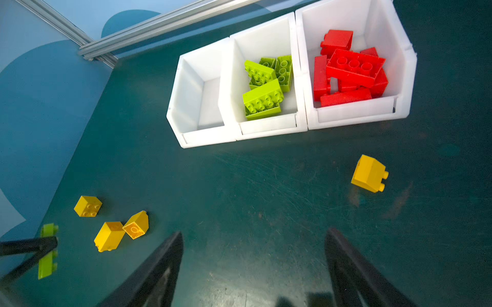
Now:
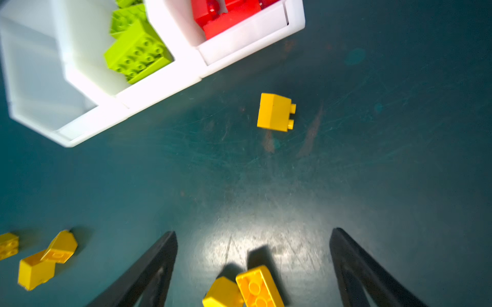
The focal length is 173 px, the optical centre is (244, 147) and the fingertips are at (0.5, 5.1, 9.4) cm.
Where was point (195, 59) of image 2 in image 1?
[312, 116]
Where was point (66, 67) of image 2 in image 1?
[220, 96]
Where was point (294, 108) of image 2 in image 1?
[387, 175]
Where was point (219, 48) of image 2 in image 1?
[332, 114]
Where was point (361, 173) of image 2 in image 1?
[452, 255]
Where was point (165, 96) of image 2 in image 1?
[274, 134]
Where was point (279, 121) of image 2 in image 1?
[374, 181]
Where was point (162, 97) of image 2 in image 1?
[271, 134]
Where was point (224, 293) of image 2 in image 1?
out of view
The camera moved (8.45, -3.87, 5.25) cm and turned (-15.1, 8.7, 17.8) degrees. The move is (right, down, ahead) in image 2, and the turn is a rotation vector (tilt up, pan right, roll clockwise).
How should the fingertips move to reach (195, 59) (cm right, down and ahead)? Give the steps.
Same point in image 1: (312, 116)
Lens distortion: small
Corrected for the turn = (312, 116) rotated by (15.1, -8.7, -17.8) degrees = (268, 51)
Disparity in x = 268 − 195 = 73 px
Pixels from centre = 268 − 244 = 24 px
Depth = (focal length × move right − pixels from centre × move ahead) ÷ disparity = (173 × 8.45 − 24 × 5.25) ÷ 73 = (1461.85 − 126) ÷ 73 = 1335.85 ÷ 73 = 18.3 cm
Right of the camera ≈ -5.2 cm
Down from the camera ≈ -8.6 cm
Offset = (right, down, depth) − fingertips = (-5.2, -8.6, 18.3) − (0.5, 5.1, 9.4) = (-5.7, -13.7, 8.9) cm
If I closed now, would that point be between the fingertips? no
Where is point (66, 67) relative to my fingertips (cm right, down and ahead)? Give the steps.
Same point in image 1: (220, 96)
Lens distortion: small
Corrected for the turn = (220, 96) rotated by (15.1, -8.7, -17.8) degrees = (163, 55)
Disparity in x = 163 − 66 = 97 px
Pixels from centre = 163 − 244 = -81 px
Depth = (focal length × move right − pixels from centre × move ahead) ÷ disparity = (173 × 8.45 − (-81) × 5.25) ÷ 97 = (1461.85 − (-425.25)) ÷ 97 = 1887.1 ÷ 97 = 19.5 cm
Right of the camera ≈ -20.3 cm
Down from the camera ≈ -8.4 cm
Offset = (right, down, depth) − fingertips = (-20.3, -8.4, 19.5) − (0.5, 5.1, 9.4) = (-20.8, -13.5, 10.1) cm
If I closed now, would that point be between the fingertips? no
